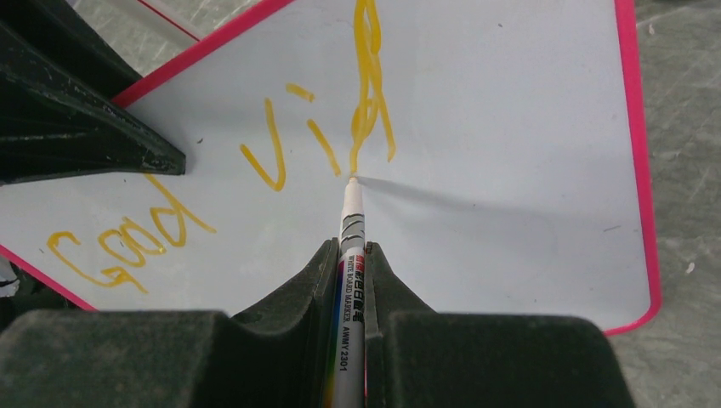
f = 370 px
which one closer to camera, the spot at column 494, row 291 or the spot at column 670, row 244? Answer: spot at column 494, row 291
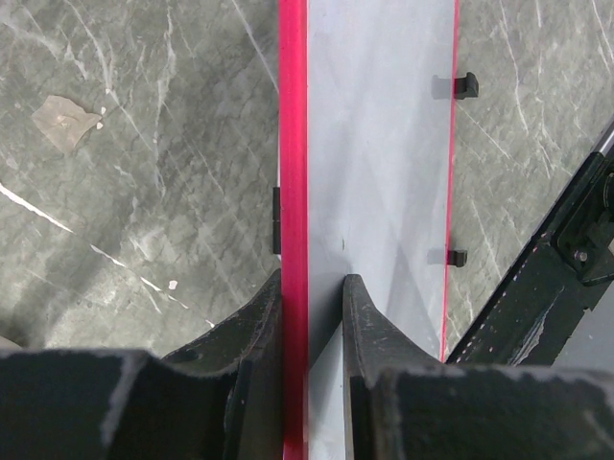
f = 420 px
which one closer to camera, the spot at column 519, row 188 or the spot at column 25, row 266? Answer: spot at column 25, row 266
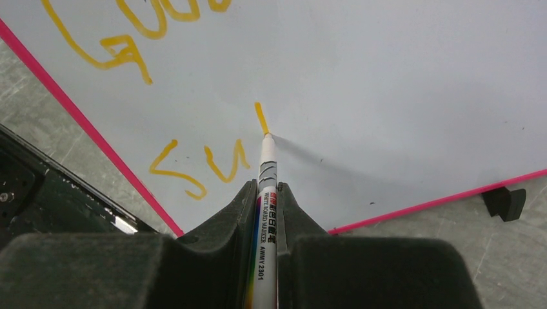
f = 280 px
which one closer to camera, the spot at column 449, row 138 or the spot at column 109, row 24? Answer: spot at column 109, row 24
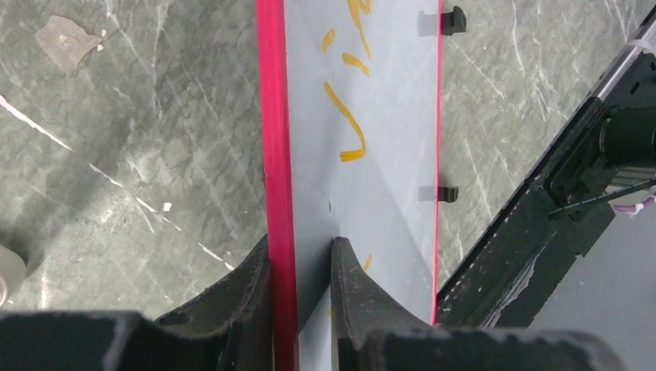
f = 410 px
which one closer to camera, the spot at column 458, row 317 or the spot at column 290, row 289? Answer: spot at column 290, row 289
